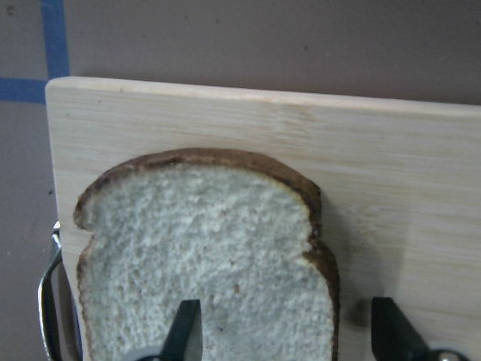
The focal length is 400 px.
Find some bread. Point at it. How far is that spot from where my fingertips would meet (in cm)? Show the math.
Where the fingertips would meet: at (285, 316), depth ≈ 16.0 cm
Bread: at (212, 226), depth ≈ 13.9 cm
Ahead = object depth - fingertip depth = 13.9 - 16.0 = -2.1 cm
Right of the fingertips ≈ -2.7 cm
Down from the fingertips ≈ -3.9 cm
Straight-line distance = sqrt(ahead^2 + right^2 + down^2) = sqrt((-2.1)^2 + (-2.7)^2 + (-3.9)^2) = 5.2 cm
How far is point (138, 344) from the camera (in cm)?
16.3
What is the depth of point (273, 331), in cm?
14.7
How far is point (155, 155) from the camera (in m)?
0.144
